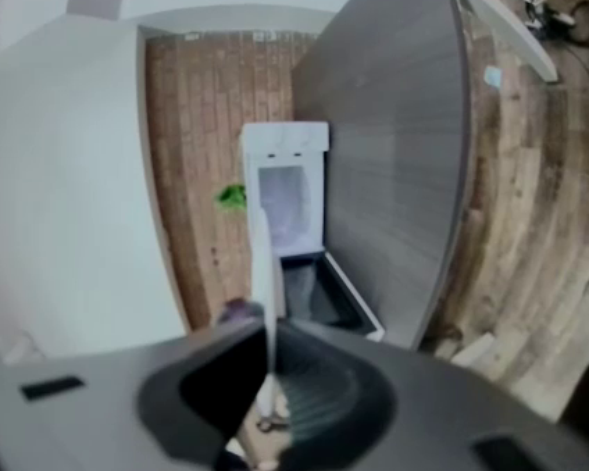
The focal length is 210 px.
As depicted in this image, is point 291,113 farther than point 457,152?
Yes

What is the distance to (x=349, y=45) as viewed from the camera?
1.203 ft

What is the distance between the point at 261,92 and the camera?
0.786 metres

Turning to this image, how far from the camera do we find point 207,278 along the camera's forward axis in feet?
3.431

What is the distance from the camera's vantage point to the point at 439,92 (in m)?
0.219

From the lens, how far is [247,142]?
1.634 feet

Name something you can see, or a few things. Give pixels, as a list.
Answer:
- plate (264, 285)

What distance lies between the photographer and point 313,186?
62.9 cm

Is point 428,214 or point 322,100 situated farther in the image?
point 322,100

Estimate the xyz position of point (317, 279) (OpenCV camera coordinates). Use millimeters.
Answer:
(66, 127, 596)

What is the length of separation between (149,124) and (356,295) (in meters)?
1.024

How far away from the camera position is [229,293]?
43.85 inches

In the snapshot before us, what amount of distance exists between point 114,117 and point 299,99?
0.746 metres

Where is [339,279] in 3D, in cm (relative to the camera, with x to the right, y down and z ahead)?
(12.5, 12.3, 57.6)

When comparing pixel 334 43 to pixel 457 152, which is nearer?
pixel 457 152

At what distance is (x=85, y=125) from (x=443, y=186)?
113.1 cm

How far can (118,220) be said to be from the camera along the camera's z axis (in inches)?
27.89

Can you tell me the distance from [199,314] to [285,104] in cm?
120.8
